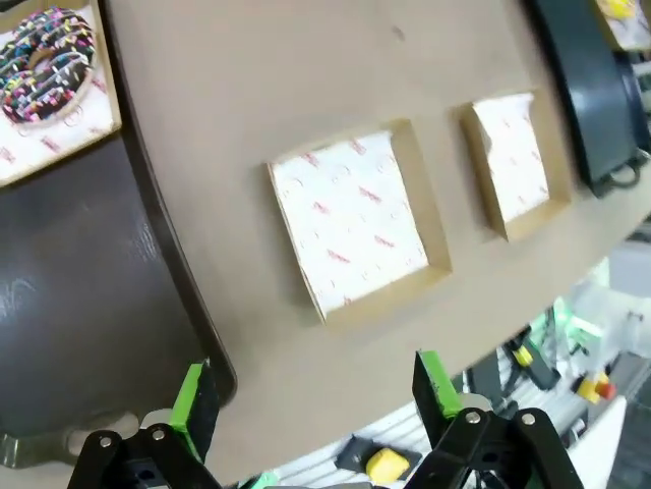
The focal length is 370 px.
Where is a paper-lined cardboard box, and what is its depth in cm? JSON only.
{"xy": [358, 203], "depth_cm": 31.8}
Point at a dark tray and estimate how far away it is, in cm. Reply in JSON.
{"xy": [105, 320], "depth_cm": 25.6}
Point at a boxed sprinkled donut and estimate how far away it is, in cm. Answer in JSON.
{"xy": [57, 89], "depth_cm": 19.2}
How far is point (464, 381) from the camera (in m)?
0.572
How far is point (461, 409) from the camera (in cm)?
9.7
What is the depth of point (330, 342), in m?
0.323
